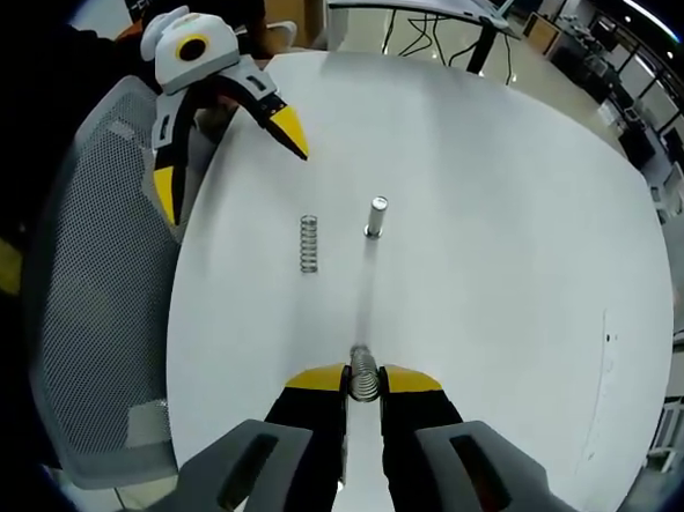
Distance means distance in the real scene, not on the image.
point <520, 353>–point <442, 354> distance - 95 mm
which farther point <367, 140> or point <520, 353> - Point <367, 140>
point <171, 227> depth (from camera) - 248 mm
